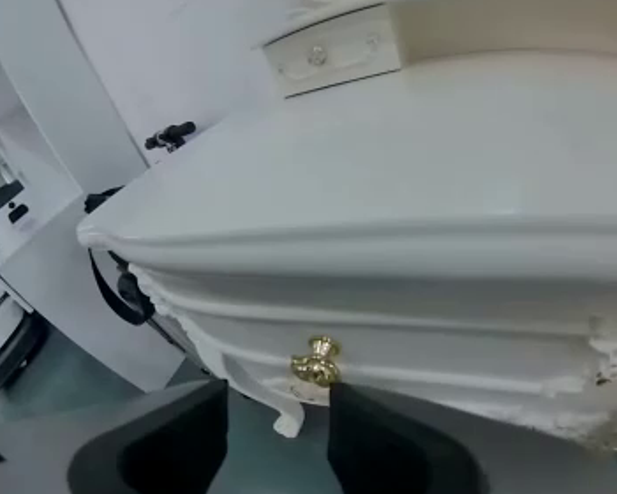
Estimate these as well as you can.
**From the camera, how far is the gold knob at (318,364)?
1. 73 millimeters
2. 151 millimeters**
2. 151 millimeters

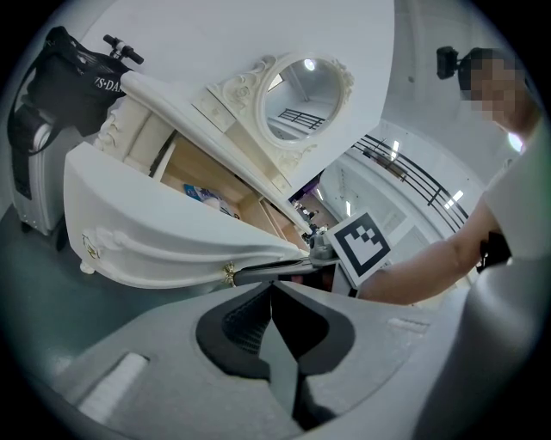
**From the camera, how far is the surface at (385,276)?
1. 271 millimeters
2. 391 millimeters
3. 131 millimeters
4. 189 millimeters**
3. 131 millimeters

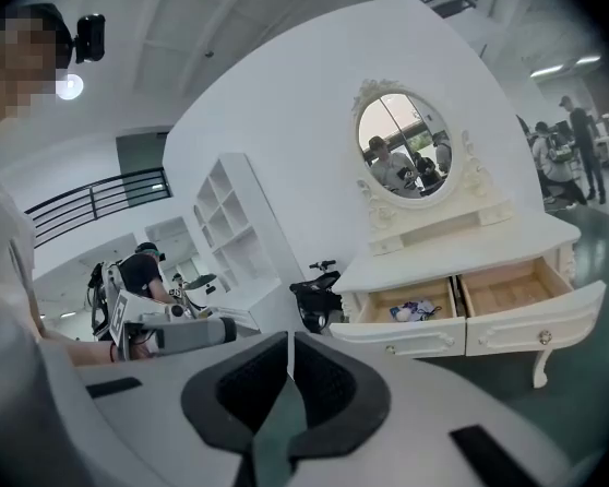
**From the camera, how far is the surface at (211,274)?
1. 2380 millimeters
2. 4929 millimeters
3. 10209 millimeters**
1. 2380 millimeters

